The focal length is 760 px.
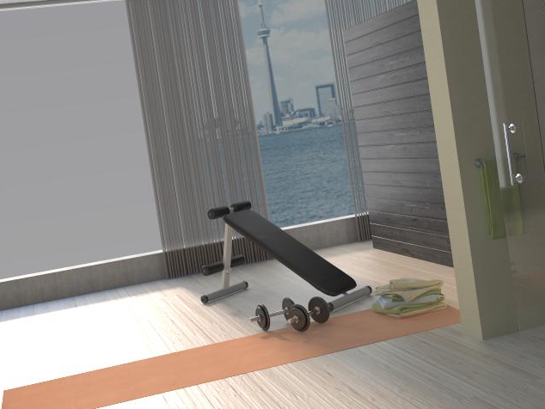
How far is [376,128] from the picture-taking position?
700 centimetres

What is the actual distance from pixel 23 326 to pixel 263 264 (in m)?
2.37

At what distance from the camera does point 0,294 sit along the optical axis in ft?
23.0

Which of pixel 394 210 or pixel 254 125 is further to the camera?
pixel 254 125

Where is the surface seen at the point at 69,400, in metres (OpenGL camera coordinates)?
(-1.10, -1.06, -4.16)

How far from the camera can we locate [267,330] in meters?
5.03

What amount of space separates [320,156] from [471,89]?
3296cm

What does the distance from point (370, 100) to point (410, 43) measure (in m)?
0.97

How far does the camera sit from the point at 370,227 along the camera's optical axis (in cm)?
810

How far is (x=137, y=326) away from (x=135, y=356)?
31.0 inches

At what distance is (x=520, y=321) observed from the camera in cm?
388

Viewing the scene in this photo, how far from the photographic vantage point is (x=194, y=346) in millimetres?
4889

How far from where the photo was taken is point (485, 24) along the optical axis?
146 inches

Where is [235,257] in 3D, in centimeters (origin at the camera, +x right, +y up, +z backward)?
(-31, -43, -631)

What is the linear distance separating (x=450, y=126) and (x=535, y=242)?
32.0 inches

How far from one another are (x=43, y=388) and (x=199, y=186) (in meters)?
3.32

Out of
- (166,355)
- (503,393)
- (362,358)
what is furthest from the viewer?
(166,355)

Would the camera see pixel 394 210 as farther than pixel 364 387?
Yes

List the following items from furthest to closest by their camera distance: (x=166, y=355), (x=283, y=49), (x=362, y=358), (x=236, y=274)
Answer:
(x=283, y=49)
(x=236, y=274)
(x=166, y=355)
(x=362, y=358)

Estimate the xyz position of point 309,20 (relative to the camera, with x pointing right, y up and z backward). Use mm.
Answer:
(1802, 8868, -36263)

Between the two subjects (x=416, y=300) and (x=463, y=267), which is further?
(x=416, y=300)

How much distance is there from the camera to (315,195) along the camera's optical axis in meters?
37.3

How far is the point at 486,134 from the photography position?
4.15 metres
